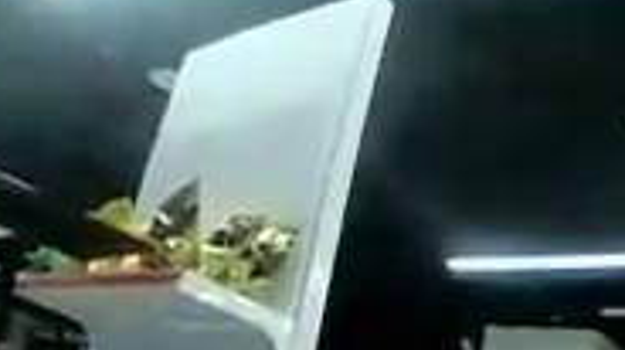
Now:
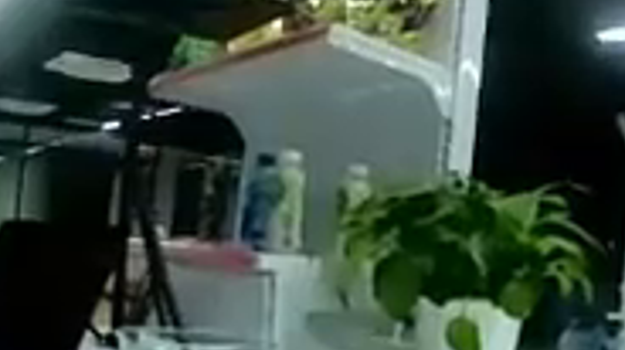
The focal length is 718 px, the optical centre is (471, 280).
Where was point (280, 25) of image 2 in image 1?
[137, 260]
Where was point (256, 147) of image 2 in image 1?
out of view
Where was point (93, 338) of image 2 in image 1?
out of view
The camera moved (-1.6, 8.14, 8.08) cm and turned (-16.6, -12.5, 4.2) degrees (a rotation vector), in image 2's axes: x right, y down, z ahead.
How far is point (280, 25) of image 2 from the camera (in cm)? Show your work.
Same point in image 1: (137, 260)
Lens distortion: too large to triangulate
Estimated depth ≈ 114.0 cm
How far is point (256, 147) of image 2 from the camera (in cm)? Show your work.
Same point in image 1: out of view, so can't triangulate
Estimated depth ≈ 160.1 cm
